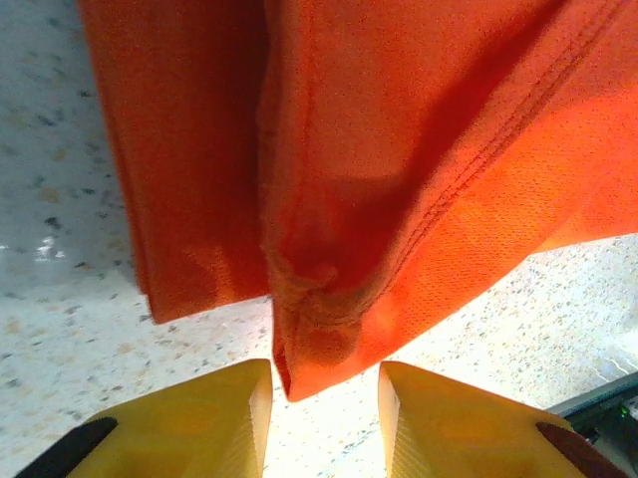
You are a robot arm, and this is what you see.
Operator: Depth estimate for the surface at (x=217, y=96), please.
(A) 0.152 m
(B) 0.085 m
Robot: B
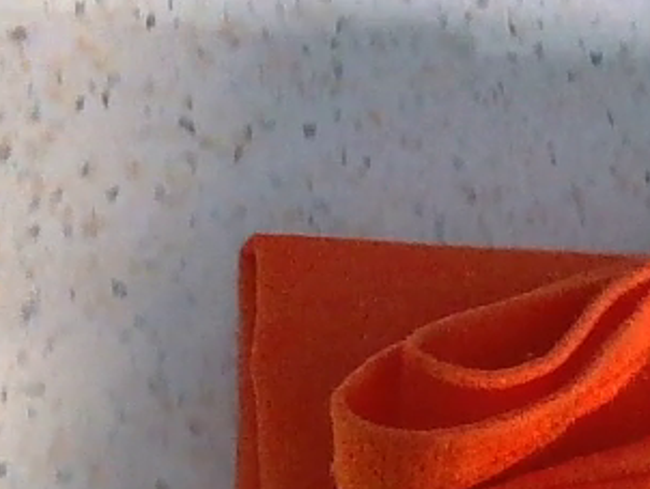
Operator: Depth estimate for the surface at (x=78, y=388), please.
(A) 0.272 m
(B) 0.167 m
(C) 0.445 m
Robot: B
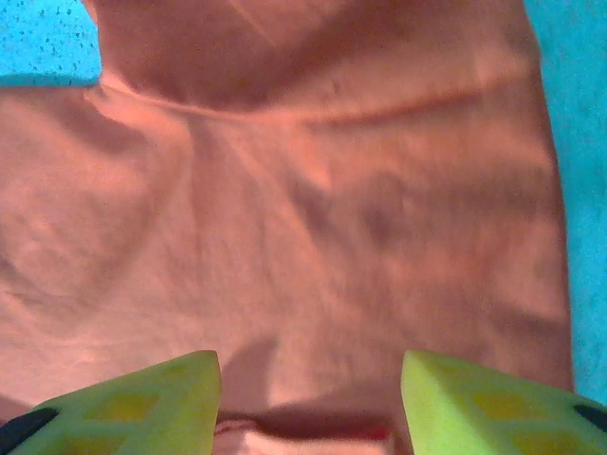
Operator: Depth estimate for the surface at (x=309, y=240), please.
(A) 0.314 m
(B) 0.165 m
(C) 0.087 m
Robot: B
